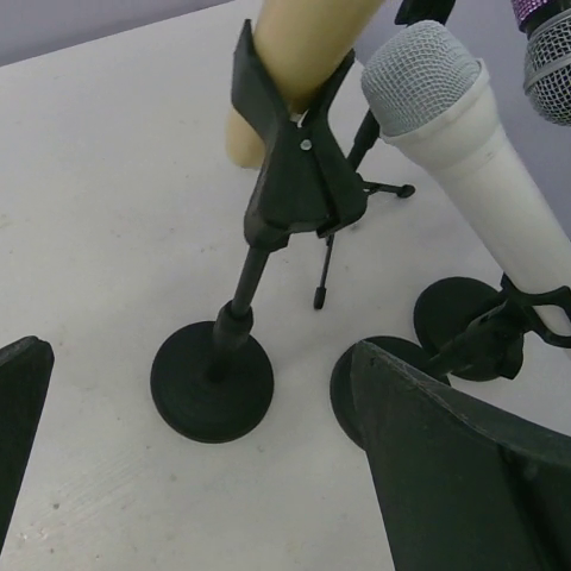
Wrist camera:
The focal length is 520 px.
The TCP must translate sideways to align with the white microphone at column 427, row 89, by 9.0 cm right.
The estimated depth of the white microphone at column 427, row 89 from the camera is 20.7 cm.
